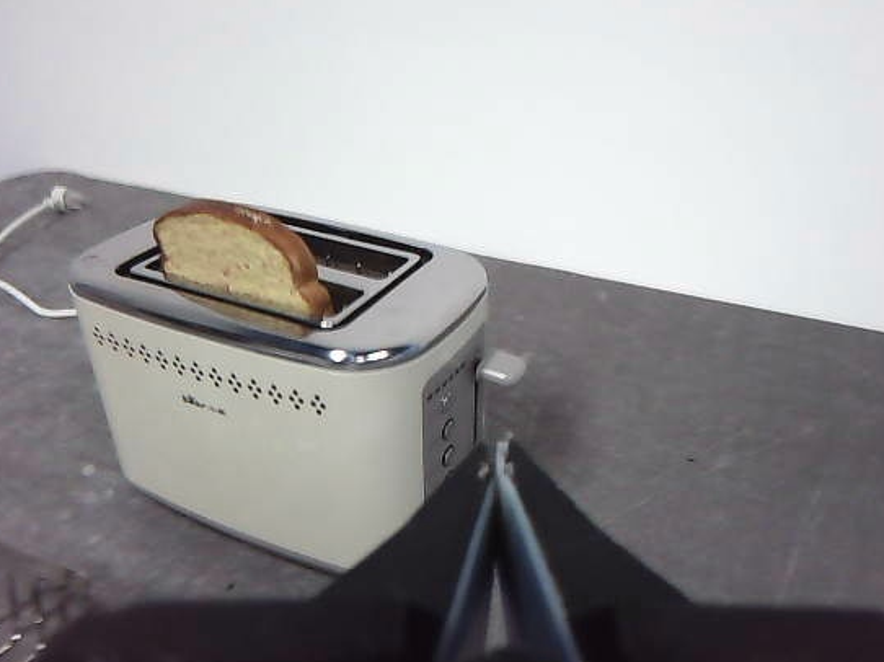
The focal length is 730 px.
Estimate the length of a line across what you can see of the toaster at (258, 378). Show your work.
Actual size ≈ 25.0 cm
Opposite edges: (84, 340), (479, 428)
Size in pixels = sqrt((479 - 84)^2 + (428 - 340)^2) = 405 px
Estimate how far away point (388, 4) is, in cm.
80.3
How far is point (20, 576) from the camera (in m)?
0.47
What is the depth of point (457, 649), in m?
0.09
